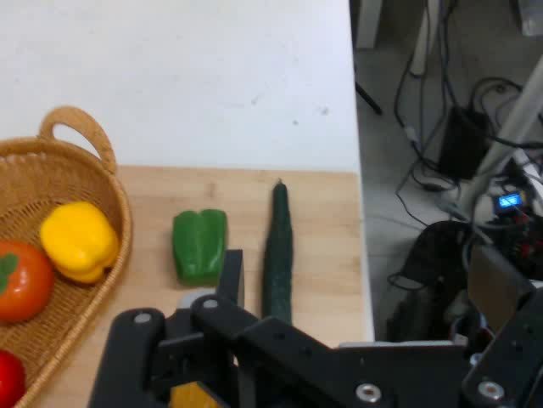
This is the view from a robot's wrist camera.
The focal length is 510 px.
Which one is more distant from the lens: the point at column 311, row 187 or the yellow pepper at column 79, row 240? the point at column 311, row 187
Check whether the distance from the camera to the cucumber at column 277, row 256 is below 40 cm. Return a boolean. false
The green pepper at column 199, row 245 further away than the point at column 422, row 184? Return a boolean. false
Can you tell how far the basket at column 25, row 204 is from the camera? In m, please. 0.630 m
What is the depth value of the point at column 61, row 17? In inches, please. 32.5 in
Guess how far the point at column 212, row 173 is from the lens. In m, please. 0.669 m
